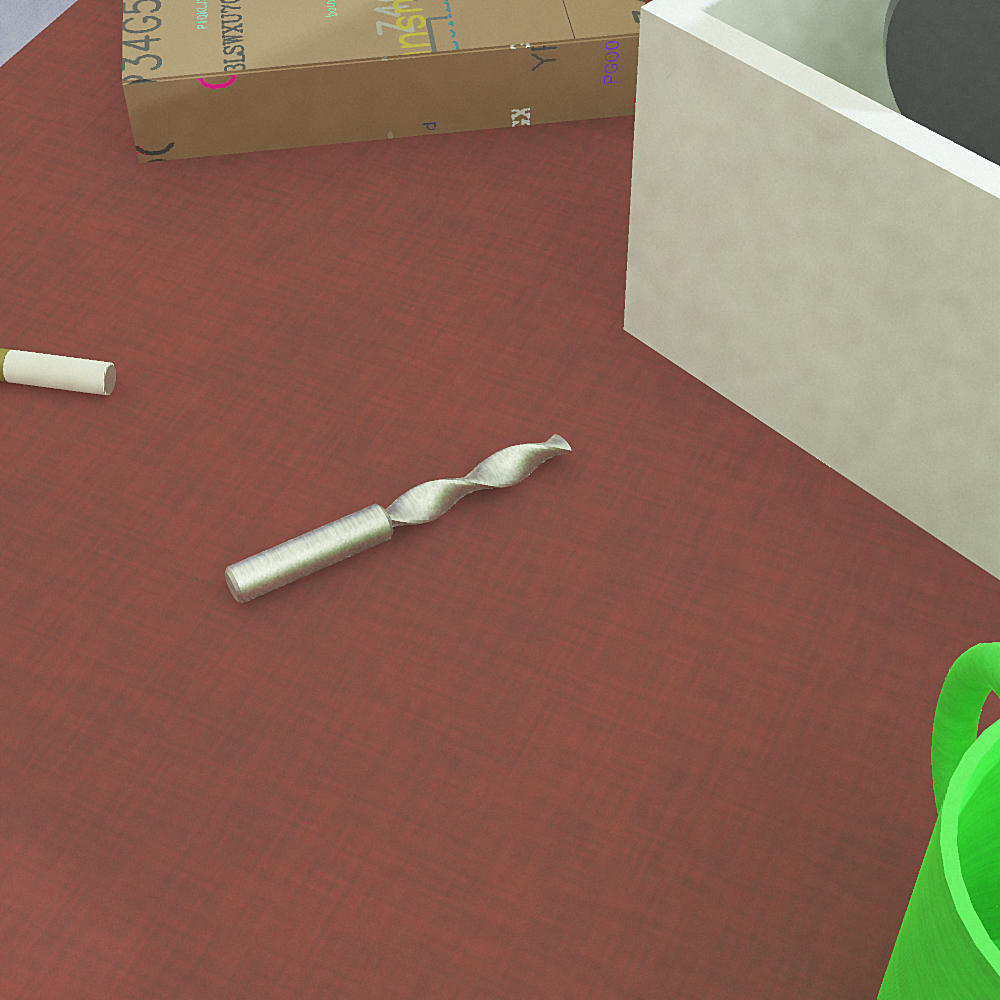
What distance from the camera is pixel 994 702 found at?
456 millimetres

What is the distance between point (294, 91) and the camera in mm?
609

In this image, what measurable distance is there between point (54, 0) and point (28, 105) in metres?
1.37

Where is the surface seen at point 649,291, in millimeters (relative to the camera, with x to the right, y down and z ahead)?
(47, -66, 536)

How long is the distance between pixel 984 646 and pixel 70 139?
0.41m

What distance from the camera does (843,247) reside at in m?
0.46

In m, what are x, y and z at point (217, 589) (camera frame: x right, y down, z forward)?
(-0.081, 0.026, 0.486)

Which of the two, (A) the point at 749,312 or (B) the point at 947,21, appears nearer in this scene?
(B) the point at 947,21

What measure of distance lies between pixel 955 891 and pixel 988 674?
0.07 meters

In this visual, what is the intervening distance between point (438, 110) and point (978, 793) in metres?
0.37

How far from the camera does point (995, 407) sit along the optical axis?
0.45 metres

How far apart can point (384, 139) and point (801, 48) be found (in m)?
0.17

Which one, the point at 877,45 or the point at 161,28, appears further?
the point at 161,28

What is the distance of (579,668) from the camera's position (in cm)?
46.5

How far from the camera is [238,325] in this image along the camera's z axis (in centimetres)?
56.2

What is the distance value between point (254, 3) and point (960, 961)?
1.494ft

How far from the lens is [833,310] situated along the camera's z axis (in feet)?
1.56

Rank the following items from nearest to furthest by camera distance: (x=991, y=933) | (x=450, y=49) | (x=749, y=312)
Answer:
(x=991, y=933), (x=749, y=312), (x=450, y=49)

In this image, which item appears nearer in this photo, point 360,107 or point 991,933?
point 991,933

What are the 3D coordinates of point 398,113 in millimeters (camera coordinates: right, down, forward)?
(-37, -142, 622)

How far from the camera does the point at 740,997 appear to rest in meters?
0.40

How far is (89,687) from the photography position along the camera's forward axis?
1.521 ft

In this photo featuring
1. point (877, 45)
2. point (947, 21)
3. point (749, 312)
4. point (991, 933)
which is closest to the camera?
point (991, 933)
